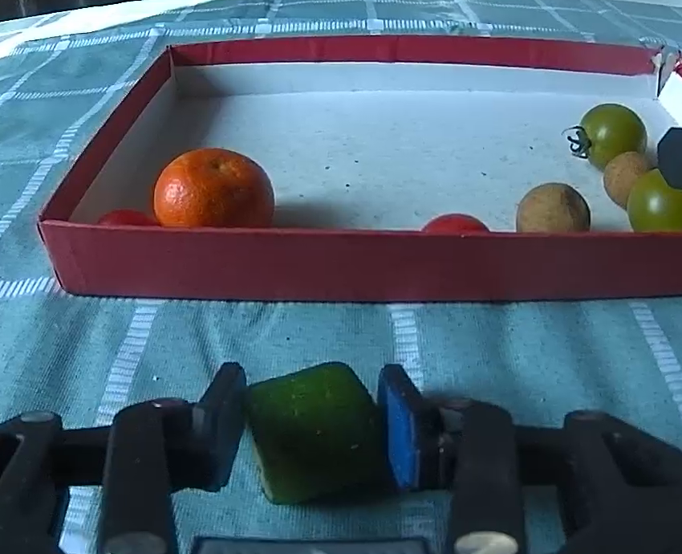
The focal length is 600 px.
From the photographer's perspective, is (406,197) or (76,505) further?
(406,197)

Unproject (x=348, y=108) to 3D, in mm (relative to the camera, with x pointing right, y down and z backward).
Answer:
(5, -92, -320)

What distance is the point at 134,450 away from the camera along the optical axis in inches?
3.26

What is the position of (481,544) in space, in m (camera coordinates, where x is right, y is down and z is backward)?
(0.017, 0.031, -0.064)

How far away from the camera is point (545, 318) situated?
0.650 feet

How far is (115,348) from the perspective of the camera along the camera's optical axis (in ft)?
0.624

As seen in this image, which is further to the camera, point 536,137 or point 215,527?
point 536,137

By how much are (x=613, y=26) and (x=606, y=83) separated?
0.204 meters

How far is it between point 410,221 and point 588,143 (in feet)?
0.322

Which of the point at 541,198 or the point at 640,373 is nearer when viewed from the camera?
the point at 640,373

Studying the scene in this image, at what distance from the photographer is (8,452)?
8.2 centimetres

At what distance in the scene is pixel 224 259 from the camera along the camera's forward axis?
0.631 ft

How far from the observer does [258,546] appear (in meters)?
0.063

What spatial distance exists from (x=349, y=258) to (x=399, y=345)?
0.032 meters

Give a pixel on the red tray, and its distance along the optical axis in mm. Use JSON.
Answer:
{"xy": [411, 270], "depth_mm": 194}

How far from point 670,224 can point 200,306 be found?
0.588 ft

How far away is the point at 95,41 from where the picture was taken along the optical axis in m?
0.449

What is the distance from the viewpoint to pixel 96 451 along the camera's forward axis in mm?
90
